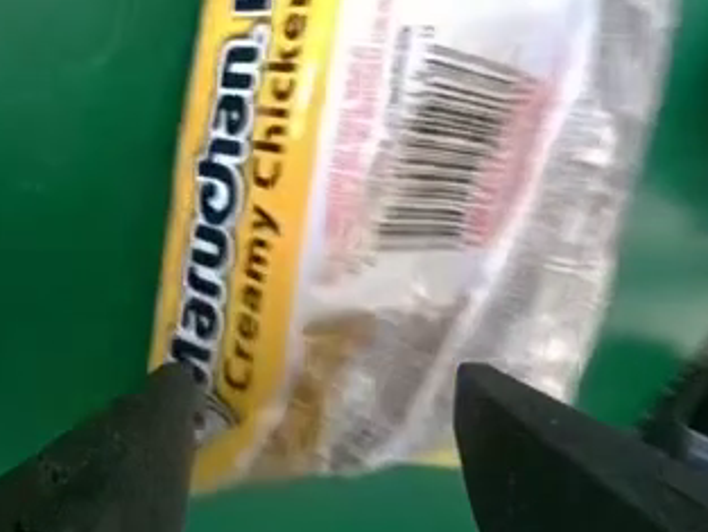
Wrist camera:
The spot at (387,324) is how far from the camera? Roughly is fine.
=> 0.11 metres
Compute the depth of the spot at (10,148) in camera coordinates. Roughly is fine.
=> 0.10 metres
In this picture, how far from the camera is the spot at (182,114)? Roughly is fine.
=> 0.12 metres
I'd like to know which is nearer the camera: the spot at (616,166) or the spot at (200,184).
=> the spot at (200,184)
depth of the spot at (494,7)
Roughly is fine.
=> 0.11 metres
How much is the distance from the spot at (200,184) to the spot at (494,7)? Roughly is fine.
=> 0.05 metres
